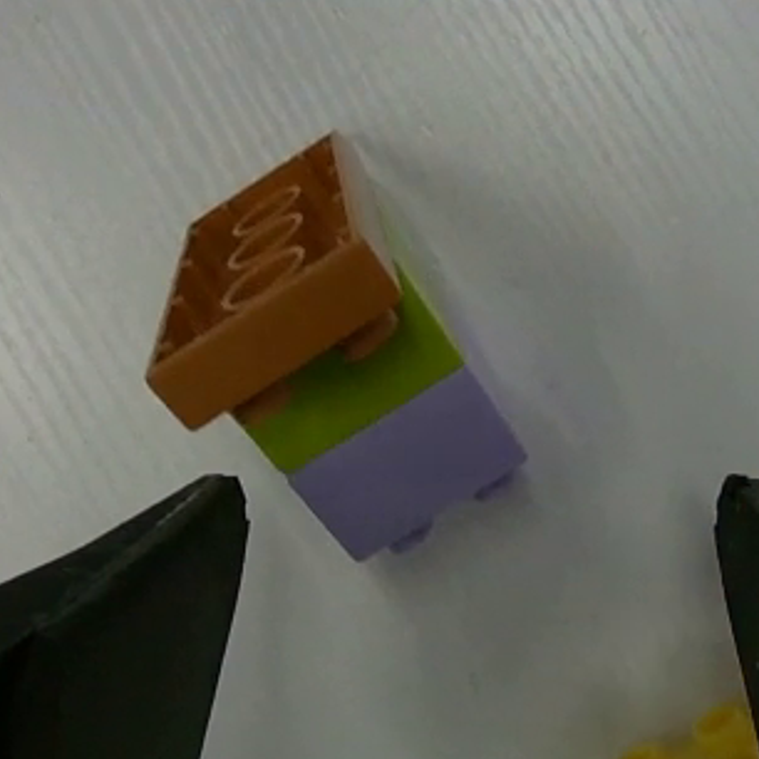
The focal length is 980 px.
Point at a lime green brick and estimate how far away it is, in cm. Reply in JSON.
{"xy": [338, 395], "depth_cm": 13.4}
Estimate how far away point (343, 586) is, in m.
0.179
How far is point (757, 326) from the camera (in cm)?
17.2
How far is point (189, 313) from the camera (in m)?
0.132
